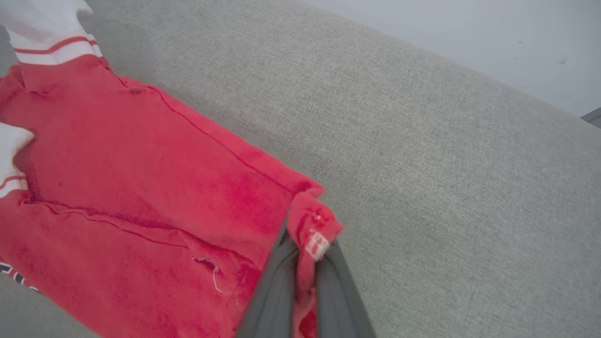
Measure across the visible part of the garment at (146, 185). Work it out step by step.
Actual size ≈ 19.3 cm
Opposite edges: (56, 302), (201, 115)
Size in the image = sqrt((201 - 56)^2 + (302 - 115)^2) = 237 px
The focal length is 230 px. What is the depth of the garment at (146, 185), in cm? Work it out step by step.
Depth = focal length * actual size / size in the image = 230 * 19.3 / 237 = 18.7 cm
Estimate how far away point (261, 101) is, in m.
0.228
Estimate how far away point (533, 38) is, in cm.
30.1
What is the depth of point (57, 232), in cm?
18.7
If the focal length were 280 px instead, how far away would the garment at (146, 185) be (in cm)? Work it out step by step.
Depth = focal length * actual size / size in the image = 280 * 19.3 / 237 = 22.8 cm
